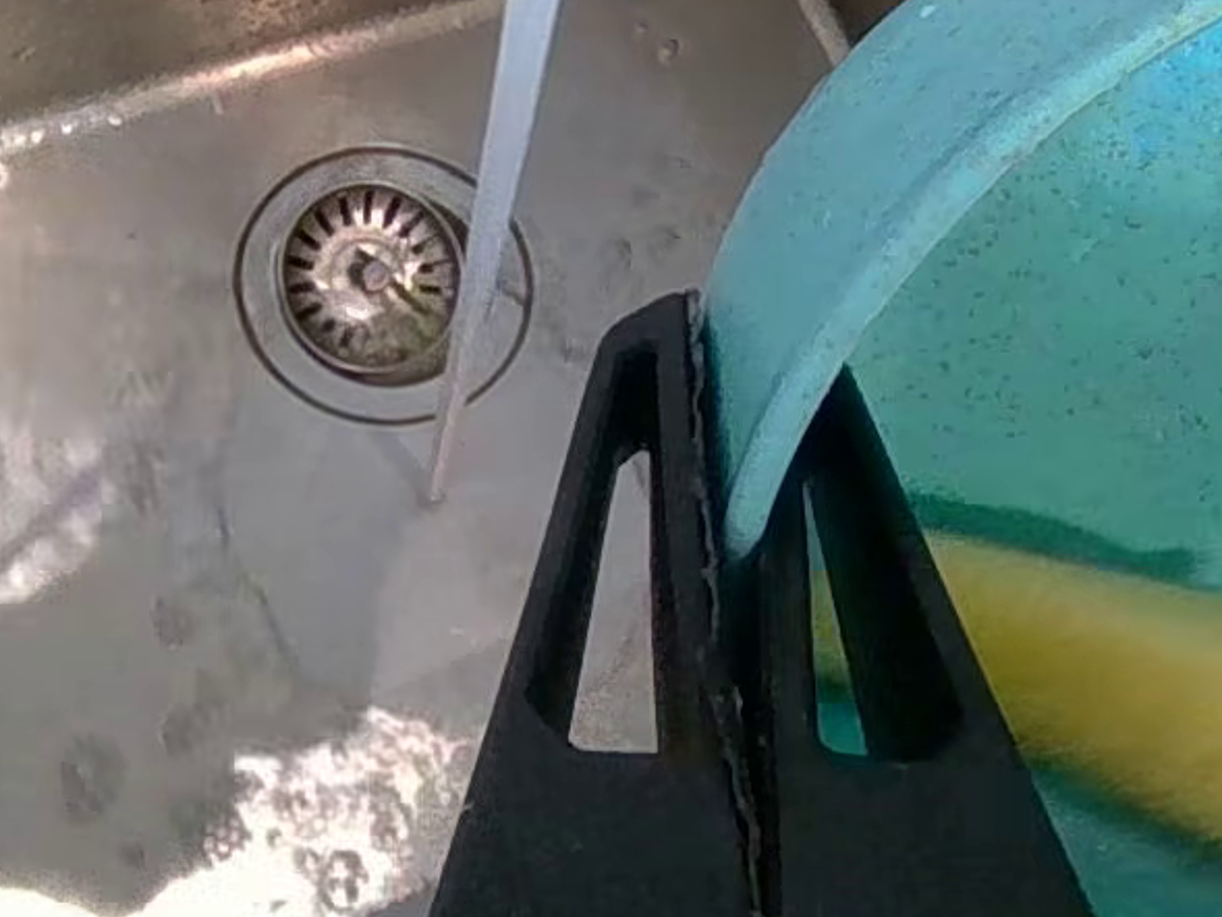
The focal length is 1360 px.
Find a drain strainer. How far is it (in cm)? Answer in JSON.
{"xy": [349, 256], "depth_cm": 52.7}
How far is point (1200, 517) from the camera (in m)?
0.17
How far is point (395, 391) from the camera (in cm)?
52.0
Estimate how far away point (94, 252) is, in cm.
49.9
